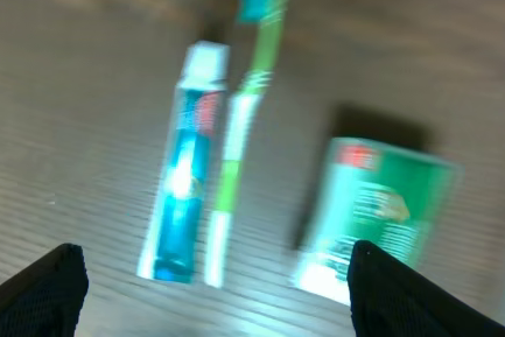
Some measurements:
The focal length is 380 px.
When handing tools across in bottom-to-top image order, which of the toothpaste cap located at 205,67 or the green packet located at 386,185 passes over last?
[A] the toothpaste cap [B] the green packet
[A]
Should a gripper that must stay clear of the green packet located at 386,185 avoid moving left from the toothpaste cap located at 205,67, as seen by the camera?
[A] yes [B] no
[B]
Which way would you flick the green packet located at 386,185, right or left from the camera's view, to shrink its gap to the toothpaste cap located at 205,67?
[A] left [B] right
[A]
